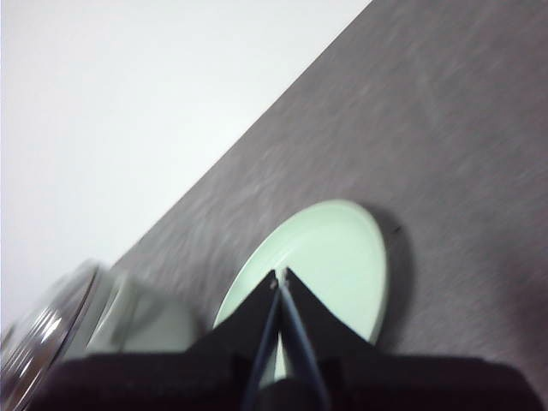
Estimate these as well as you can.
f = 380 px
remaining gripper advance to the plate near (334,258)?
around 17.4cm

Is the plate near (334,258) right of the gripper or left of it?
right

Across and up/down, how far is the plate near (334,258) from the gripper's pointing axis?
right 4.6cm; down 8.9cm

